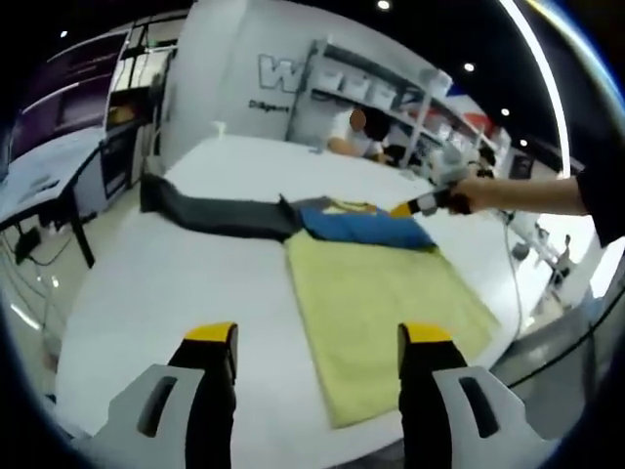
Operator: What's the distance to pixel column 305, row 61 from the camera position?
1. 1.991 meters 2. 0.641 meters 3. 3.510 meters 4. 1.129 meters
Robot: 1
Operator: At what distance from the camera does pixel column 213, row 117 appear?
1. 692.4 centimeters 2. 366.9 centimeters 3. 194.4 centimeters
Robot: 3
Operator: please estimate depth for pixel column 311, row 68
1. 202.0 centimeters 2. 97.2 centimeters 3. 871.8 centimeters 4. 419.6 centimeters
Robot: 1
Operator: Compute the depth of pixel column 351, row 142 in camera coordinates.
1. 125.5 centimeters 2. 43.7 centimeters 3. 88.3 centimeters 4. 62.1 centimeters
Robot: 1
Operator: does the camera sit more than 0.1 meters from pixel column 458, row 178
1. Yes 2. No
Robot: 1
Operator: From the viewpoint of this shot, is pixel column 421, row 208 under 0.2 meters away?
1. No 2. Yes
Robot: 1
